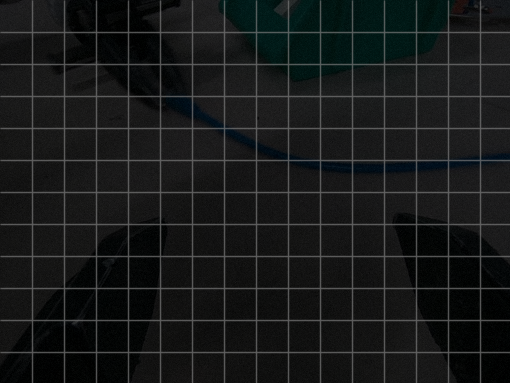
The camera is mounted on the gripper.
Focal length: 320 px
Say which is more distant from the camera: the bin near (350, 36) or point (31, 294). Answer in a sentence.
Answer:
Between the bin near (350, 36) and point (31, 294), the greater distance from the camera belongs to the bin near (350, 36).
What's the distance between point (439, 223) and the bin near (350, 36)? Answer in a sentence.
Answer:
The 3D distance between point (439, 223) and the bin near (350, 36) comes to 18.7 centimetres.
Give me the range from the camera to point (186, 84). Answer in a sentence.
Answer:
From the lens, point (186, 84) is about 23.6 centimetres away.
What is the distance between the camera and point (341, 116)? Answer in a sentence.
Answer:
The camera sees point (341, 116) at a depth of 20.4 centimetres.
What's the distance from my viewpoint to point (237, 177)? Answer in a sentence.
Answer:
The camera sees point (237, 177) at a depth of 16.8 centimetres.
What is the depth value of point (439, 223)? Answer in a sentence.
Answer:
Point (439, 223) appears at a camera distance of 8.3 centimetres.
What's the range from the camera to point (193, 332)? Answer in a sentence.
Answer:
The camera is separated from point (193, 332) by 10.9 centimetres.
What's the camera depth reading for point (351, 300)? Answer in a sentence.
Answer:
The estimated depth of point (351, 300) from the camera is 11.8 centimetres.
